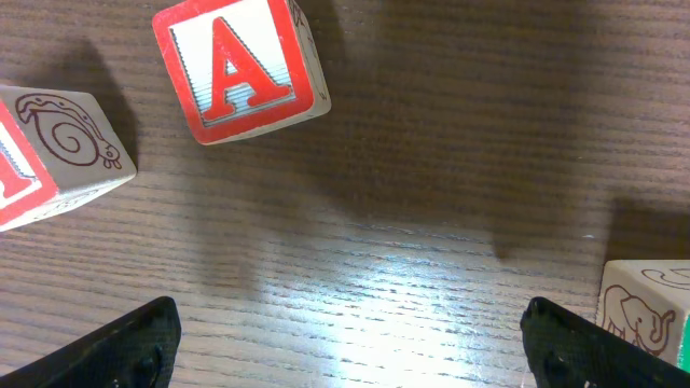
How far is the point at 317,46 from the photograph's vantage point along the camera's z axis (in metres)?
0.103

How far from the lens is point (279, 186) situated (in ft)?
0.372

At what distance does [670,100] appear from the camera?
0.099m

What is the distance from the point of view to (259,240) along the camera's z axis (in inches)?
4.64

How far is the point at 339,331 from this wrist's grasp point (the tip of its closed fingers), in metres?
0.031

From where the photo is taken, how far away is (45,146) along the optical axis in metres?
0.087

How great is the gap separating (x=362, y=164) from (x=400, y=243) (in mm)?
28

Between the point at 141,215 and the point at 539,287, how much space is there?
13.5 cm

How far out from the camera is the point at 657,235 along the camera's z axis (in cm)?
10.7

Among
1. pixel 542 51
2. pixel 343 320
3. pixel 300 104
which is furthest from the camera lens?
pixel 343 320

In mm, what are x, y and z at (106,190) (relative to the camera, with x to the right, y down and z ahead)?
(-79, -2, 114)

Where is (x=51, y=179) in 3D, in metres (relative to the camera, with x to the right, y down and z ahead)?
(-0.073, -0.004, 0.086)

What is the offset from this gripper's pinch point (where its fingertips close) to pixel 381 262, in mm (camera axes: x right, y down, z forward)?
(12, -11, 21)

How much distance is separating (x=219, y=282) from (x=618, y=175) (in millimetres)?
133

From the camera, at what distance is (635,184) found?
0.104m

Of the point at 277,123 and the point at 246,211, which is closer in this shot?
the point at 277,123

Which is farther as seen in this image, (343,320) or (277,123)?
(343,320)

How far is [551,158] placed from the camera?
0.105 m

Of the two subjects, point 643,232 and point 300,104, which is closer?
point 300,104

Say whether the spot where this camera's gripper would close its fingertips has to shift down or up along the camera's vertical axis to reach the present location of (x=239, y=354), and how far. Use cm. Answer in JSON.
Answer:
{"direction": "down", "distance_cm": 2.5}

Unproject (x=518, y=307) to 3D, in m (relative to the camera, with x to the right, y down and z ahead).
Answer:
(0.057, 0.037, 0.115)

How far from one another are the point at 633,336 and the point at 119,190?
16.3 centimetres

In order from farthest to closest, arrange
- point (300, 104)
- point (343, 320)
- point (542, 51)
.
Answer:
point (343, 320) > point (542, 51) > point (300, 104)

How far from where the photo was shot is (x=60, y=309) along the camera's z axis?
13.0 centimetres

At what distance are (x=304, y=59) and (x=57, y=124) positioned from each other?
7.2 cm

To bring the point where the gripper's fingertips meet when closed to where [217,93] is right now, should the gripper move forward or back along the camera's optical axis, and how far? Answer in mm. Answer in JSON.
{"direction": "back", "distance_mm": 17}

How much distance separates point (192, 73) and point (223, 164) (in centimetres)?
4.0
